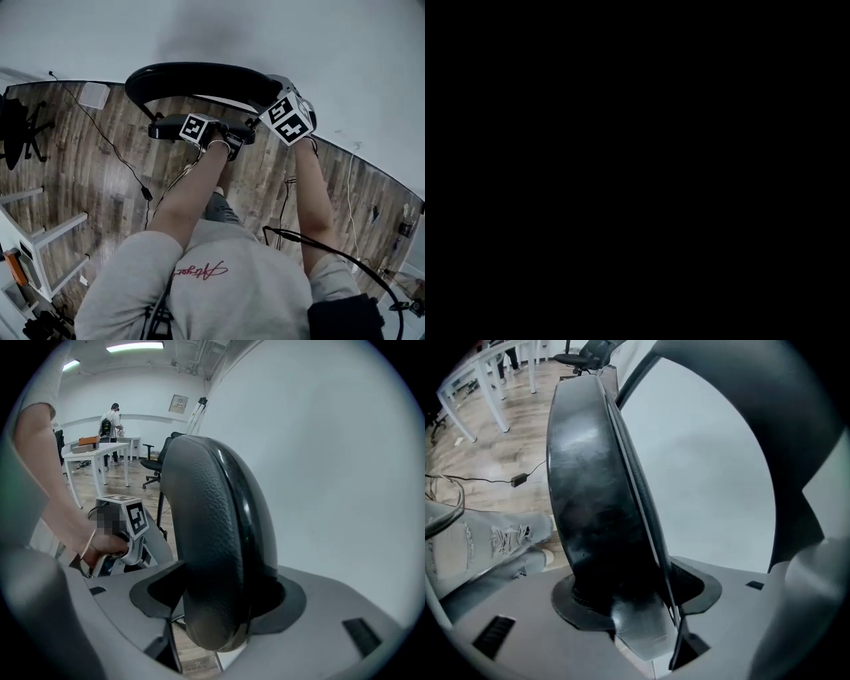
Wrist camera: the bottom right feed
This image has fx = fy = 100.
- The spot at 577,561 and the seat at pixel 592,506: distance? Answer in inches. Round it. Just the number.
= 2
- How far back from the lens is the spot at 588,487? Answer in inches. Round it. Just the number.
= 3
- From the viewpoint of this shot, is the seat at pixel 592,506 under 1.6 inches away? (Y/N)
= N
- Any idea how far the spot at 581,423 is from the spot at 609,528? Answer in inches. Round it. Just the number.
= 4
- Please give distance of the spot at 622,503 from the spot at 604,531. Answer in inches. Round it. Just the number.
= 1
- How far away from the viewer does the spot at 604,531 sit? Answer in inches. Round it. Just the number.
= 3
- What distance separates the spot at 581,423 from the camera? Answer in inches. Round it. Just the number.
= 3
